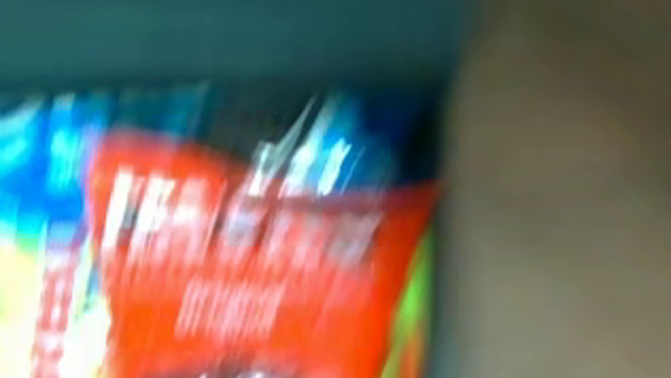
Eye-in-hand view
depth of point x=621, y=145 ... 27.5 cm
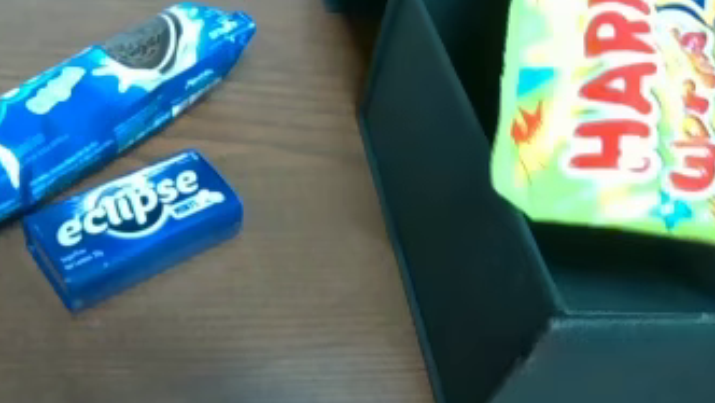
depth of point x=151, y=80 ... 29.5 cm
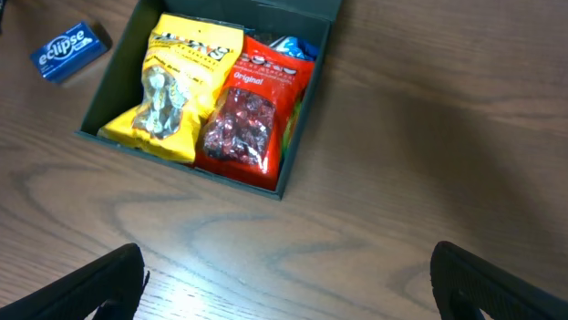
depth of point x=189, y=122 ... 29.8 cm
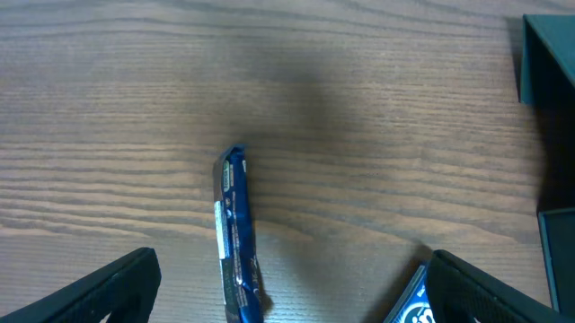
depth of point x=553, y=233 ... 21.7 cm
